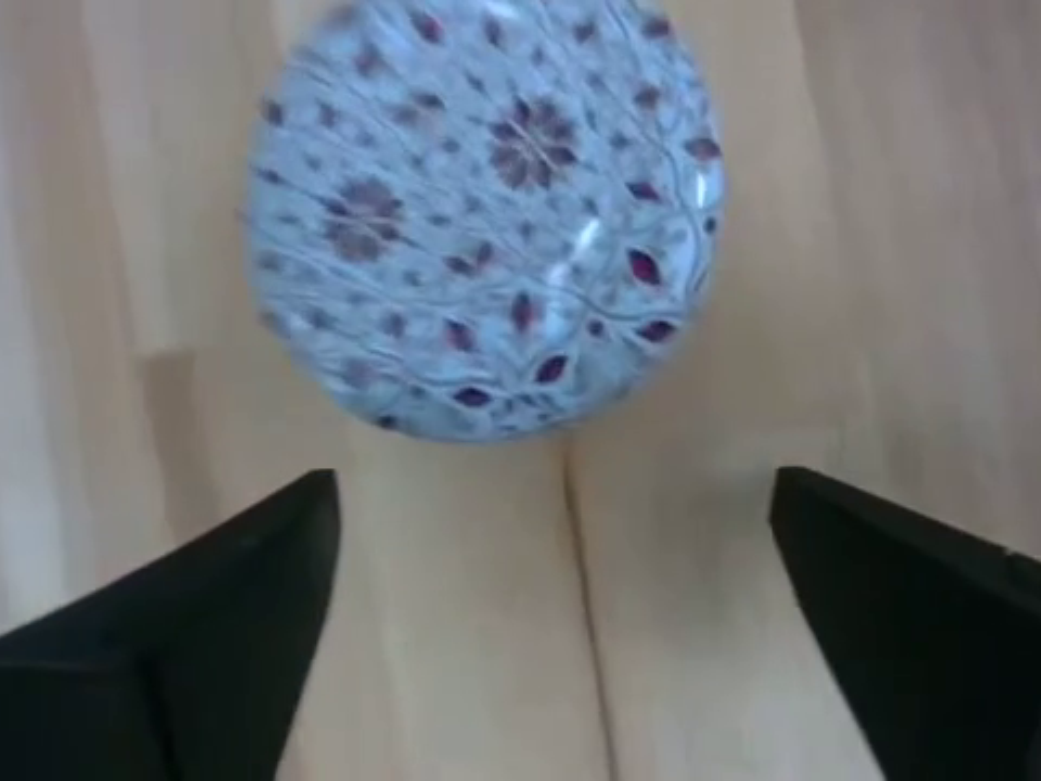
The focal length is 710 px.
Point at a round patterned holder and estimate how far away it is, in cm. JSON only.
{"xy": [491, 165], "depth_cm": 8.3}
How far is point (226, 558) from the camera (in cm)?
7.4
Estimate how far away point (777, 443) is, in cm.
11.1
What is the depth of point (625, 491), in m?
0.12
